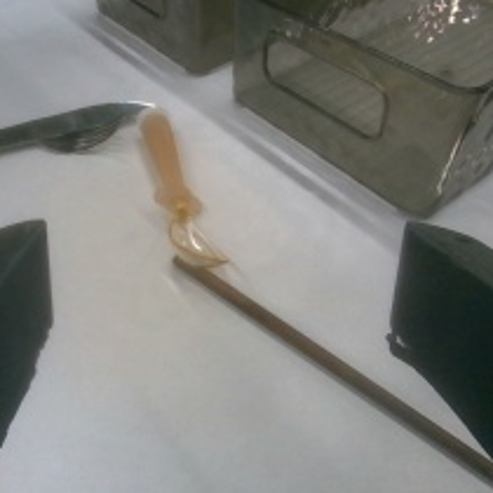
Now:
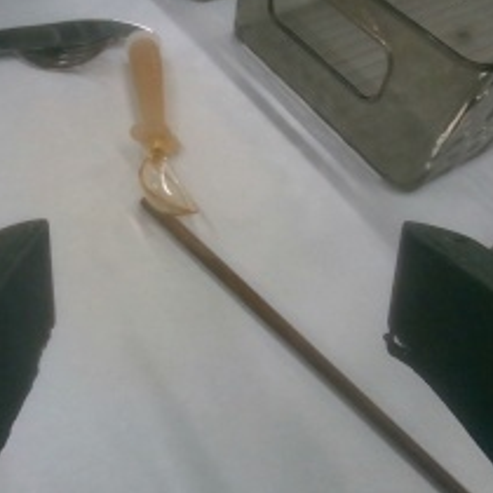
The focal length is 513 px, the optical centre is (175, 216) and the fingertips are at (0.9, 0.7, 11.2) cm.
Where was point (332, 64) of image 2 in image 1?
[332, 113]
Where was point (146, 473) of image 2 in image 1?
out of view
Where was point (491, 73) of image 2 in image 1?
[481, 96]
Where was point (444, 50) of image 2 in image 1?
[435, 82]
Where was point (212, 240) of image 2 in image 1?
[246, 287]
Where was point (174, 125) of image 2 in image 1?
[194, 187]
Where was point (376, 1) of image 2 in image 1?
[365, 50]
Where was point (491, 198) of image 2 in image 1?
out of view
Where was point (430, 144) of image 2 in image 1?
[437, 170]
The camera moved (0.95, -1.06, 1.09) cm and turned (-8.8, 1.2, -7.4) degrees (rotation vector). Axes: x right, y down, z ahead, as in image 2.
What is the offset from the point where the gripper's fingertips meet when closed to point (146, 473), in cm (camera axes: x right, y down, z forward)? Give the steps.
In image 1: out of view, so can't triangulate
Depth ≈ 17.3 cm
Right of the camera = (x − centre x) × depth ÷ focal length = (146 − 175) × 17.3 ÷ 513 = -1.0 cm
Down from the camera = (y − centre y) × depth ÷ focal length = (473 − 216) × 17.3 ÷ 513 = 8.7 cm
Offset = (right, down, depth) − fingertips = (-1.0, 8.7, 17.3) − (0.9, 0.7, 11.2) = (-1.9, 8.0, 6.1) cm
If I closed now, would that point be between the fingertips? no
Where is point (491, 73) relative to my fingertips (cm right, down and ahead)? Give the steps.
In image 1: (481, 96)
Lens distortion: small
Corrected for the turn = (481, 96) rotated by (8.8, -1.2, 7.4) degrees = (498, 54)
Parallax in y = 54 − 73 = -19 px
Pixels from centre = 54 − 216 = -162 px
Depth = (focal length × move down − pixels from centre × move ahead) ÷ parallax = (513 × (-1.06) − (-162) × 1.09) ÷ (-19) = (-543.78 − (-176.58)) ÷ (-19) = -367.2 ÷ (-19) = 19.3 cm
Right of the camera = (x − centre x) × depth ÷ focal length = (491 − 175) × 19.3 ÷ 513 = 11.9 cm
Down from the camera = (y − centre y) × depth ÷ focal length = (73 − 216) × 19.3 ÷ 513 = -5.4 cm
Offset = (right, down, depth) − fingertips = (11.9, -5.4, 19.3) − (0.9, 0.7, 11.2) = (11.0, -6.1, 8.1) cm
If I closed now, would that point be between the fingertips? no
